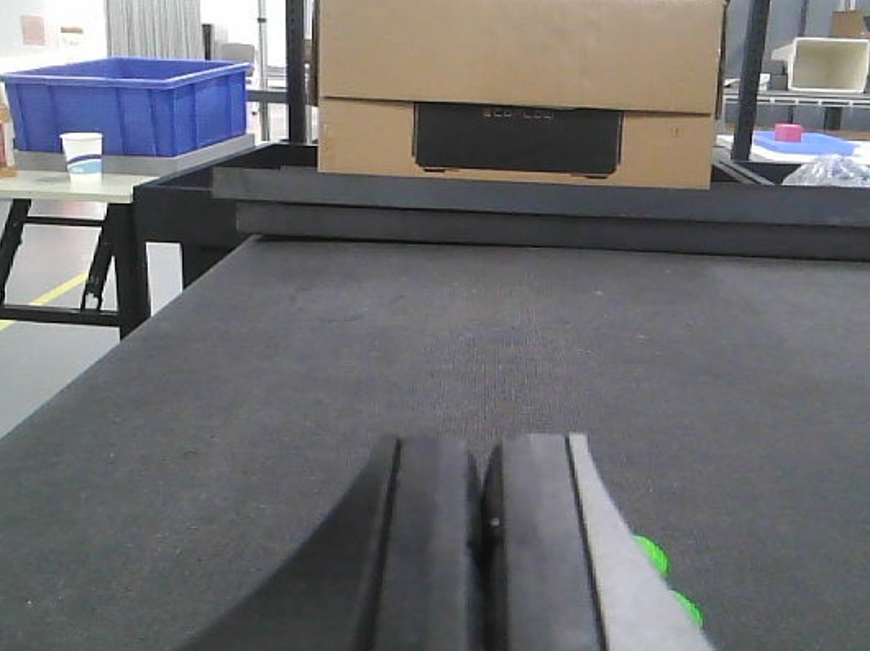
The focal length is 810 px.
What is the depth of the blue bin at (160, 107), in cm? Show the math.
Real span ≈ 47.0 cm
Edge pixels: (8, 103), (246, 110)
Span in pixels = sqrt((246 - 8)^2 + (110 - 103)^2) = 238 px
Depth = focal length * real span / span in pixels = 810 * 47.0 / 238 = 160.0 cm
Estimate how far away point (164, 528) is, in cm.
40.2
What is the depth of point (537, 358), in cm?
62.6
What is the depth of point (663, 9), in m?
0.912
